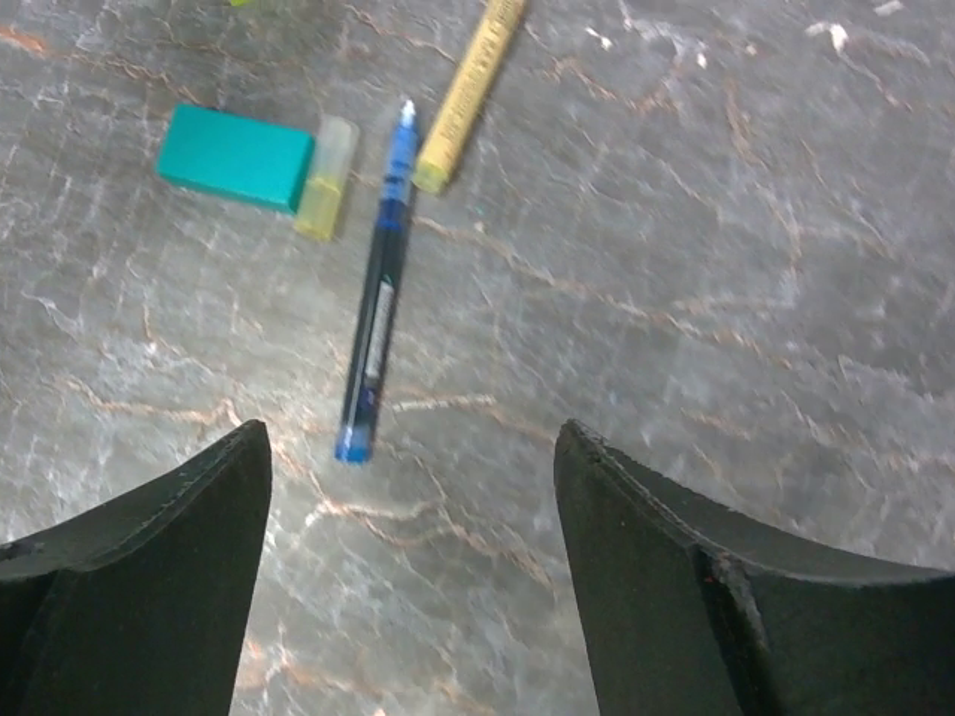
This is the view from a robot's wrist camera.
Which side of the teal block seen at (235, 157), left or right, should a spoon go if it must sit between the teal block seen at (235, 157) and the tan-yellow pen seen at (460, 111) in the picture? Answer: Right
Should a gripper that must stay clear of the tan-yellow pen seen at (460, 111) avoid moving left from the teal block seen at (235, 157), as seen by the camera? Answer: No
